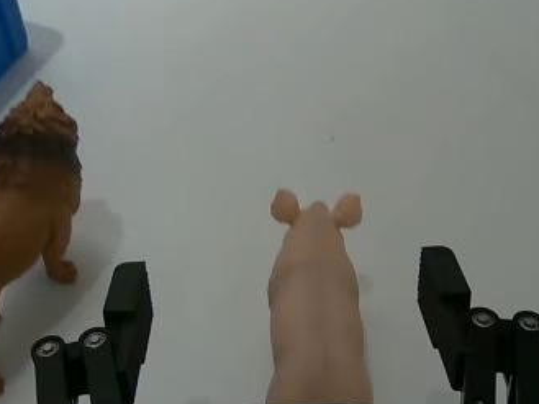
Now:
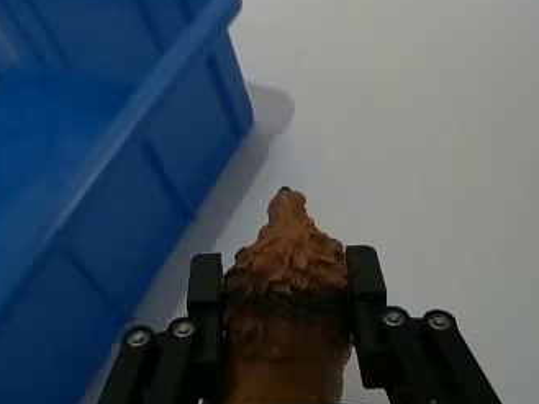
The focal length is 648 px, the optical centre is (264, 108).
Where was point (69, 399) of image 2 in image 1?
out of view
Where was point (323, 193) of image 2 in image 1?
[79, 97]
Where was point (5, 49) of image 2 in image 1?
out of view
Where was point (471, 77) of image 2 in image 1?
[205, 24]
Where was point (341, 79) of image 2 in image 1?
[105, 22]
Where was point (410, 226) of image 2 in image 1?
[144, 117]
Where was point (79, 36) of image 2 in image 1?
out of view
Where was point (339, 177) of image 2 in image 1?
[94, 86]
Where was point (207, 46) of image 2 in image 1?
out of view
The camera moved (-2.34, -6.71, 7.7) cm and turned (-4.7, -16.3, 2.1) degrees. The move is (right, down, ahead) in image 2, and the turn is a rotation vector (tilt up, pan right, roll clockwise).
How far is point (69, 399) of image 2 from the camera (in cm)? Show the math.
In image 1: out of view, so can't triangulate
Depth by eye ≈ 22.1 cm
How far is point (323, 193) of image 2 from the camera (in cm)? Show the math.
In image 1: (79, 97)
Lens distortion: small
Corrected for the turn = (79, 97) rotated by (4.7, 16.3, -2.1) degrees = (267, 48)
Disparity in y = 48 - 193 = -145 px
Pixels from centre = 48 - 108 = -60 px
Depth = (focal length × move down - pixels from centre × move ahead) / disparity = (648 × (-6.71) - (-60) × 7.7) / (-145) = (-4348.08 - (-462)) / (-145) = -3886.08 / (-145) = 26.8 cm
